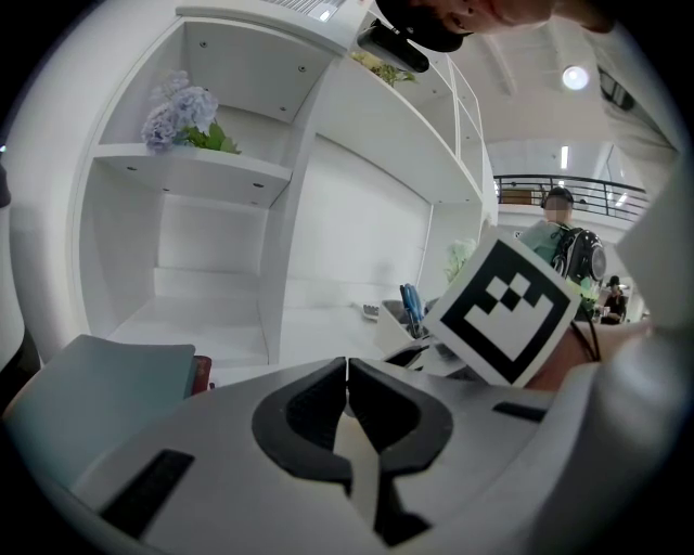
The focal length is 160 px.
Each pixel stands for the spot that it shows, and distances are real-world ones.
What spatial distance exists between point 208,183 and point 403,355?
345mm

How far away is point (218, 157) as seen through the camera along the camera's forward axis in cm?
12.1

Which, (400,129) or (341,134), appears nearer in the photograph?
(400,129)

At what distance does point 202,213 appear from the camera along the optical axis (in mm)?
288

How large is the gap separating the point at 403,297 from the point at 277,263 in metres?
0.24

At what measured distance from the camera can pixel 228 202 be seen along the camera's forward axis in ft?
0.97

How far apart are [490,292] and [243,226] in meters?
0.44

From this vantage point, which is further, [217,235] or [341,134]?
[341,134]

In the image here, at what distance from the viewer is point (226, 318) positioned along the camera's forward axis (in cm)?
26.7

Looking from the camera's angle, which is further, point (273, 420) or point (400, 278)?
point (400, 278)

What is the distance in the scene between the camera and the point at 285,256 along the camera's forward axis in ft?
0.61

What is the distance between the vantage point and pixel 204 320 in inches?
9.38

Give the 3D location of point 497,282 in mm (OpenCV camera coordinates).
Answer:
(70, 2, 59)

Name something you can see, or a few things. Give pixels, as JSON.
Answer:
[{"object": "railing", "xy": [515, 183]}, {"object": "round lamp", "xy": [575, 79]}]

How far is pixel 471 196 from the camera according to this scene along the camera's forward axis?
1.712 feet

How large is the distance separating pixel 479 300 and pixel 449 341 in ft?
0.08

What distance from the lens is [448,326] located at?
69 mm

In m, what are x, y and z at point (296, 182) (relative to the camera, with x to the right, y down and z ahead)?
(-0.058, -0.112, 0.174)
